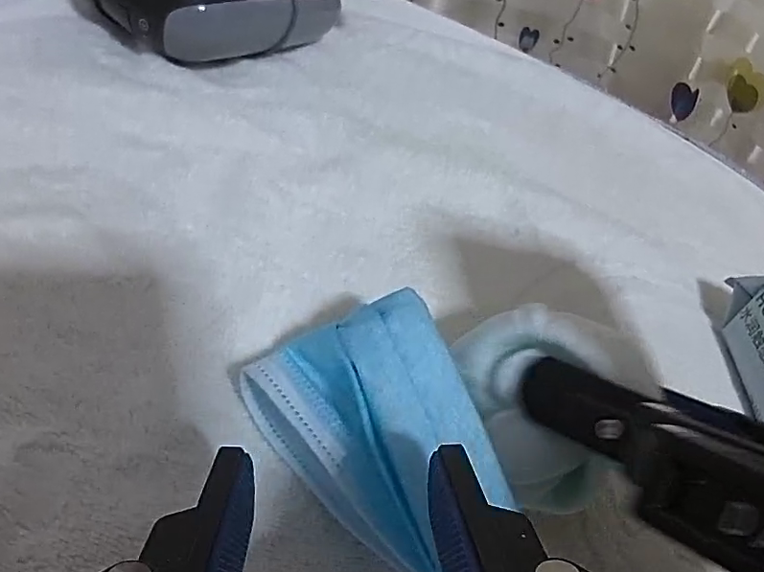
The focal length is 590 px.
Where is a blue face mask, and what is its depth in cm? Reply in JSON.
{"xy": [357, 400], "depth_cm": 14.4}
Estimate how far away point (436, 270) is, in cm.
22.5
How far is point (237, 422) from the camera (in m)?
0.159
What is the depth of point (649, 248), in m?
0.302
